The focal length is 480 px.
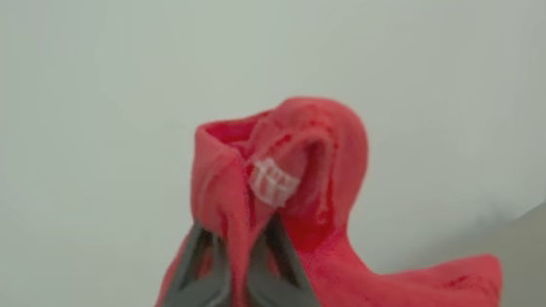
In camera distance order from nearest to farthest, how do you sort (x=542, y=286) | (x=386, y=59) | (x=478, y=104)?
1. (x=542, y=286)
2. (x=386, y=59)
3. (x=478, y=104)

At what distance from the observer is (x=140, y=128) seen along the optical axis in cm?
54.7

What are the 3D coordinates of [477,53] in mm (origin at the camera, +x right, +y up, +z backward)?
(439, 215, -1080)

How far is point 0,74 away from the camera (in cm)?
43.1

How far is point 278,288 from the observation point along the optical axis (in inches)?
3.23

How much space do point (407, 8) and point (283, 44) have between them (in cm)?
30.1

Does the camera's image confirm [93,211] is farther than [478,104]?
No

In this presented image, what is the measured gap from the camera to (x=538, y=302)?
0.705m

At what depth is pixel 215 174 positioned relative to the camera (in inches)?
3.88

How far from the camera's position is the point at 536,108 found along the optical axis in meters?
1.391

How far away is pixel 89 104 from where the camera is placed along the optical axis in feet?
1.635

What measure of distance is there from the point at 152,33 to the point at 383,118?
0.485 metres

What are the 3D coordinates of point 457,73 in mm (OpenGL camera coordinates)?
(379, 163, -1033)

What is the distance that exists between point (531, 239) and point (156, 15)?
79.8cm

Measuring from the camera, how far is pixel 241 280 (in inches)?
3.40

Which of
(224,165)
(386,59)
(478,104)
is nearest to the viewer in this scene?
(224,165)

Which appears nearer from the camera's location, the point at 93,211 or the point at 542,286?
the point at 93,211

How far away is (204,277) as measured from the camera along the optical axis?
0.085 m

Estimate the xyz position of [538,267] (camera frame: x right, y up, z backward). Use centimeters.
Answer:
(43.3, -18.7, -80.6)

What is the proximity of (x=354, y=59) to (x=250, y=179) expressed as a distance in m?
0.727

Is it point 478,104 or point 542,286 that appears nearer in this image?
point 542,286

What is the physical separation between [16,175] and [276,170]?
44.2 cm
